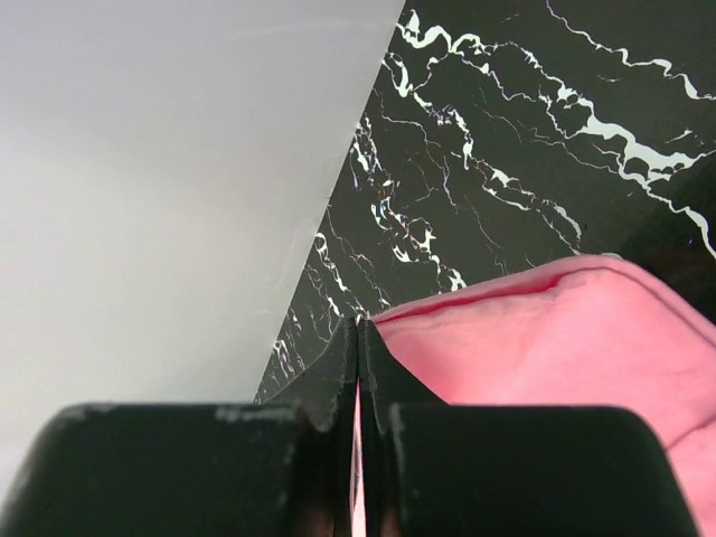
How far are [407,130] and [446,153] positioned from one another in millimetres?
55

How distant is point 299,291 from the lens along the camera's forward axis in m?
0.596

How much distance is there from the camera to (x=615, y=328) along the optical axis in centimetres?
23.9

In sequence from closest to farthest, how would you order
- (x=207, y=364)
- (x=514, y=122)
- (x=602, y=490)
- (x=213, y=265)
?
(x=602, y=490)
(x=514, y=122)
(x=213, y=265)
(x=207, y=364)

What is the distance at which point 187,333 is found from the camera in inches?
22.25

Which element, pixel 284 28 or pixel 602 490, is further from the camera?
pixel 284 28

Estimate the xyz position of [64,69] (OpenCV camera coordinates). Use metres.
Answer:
(-0.205, -0.140, 0.297)

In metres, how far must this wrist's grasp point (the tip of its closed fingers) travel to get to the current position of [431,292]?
0.237

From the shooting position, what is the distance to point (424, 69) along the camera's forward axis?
364mm

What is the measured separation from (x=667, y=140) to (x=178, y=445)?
0.267 metres

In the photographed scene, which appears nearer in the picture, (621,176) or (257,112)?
(621,176)

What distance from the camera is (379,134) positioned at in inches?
16.55

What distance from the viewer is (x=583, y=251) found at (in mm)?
263

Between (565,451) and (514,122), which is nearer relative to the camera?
(565,451)

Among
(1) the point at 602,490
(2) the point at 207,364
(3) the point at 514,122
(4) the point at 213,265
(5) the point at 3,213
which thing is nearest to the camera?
(1) the point at 602,490

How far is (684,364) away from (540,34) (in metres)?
0.212

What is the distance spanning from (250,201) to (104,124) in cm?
15.3

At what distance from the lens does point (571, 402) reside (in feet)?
0.876

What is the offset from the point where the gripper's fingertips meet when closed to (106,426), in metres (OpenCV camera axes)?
(-0.018, -0.008, -0.116)

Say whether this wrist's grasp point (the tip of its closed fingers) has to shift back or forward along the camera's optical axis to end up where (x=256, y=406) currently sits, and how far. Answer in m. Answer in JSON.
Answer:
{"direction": "back", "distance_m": 0.114}

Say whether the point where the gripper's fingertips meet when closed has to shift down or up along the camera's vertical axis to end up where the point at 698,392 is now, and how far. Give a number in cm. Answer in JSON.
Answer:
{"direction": "down", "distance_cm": 4.1}

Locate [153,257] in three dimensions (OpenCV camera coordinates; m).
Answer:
(-0.216, -0.016, 0.451)

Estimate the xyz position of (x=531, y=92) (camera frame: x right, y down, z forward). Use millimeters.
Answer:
(110, -118, 283)

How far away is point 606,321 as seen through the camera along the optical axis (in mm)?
240

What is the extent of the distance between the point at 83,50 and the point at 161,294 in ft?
0.877

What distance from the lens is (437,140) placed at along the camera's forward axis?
1.174ft

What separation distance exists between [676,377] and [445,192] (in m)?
0.201
